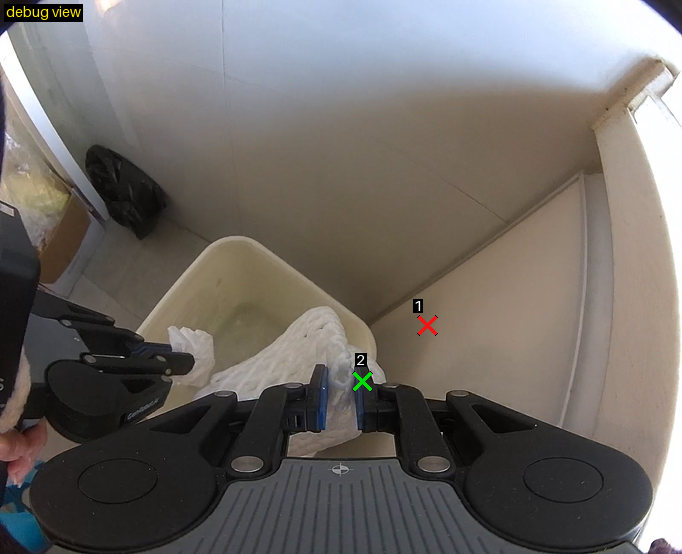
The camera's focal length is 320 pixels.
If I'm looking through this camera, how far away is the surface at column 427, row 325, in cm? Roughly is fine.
About 37 centimeters.
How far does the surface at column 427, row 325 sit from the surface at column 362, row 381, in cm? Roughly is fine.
About 28 centimeters.
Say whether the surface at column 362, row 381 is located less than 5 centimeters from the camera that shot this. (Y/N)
N.
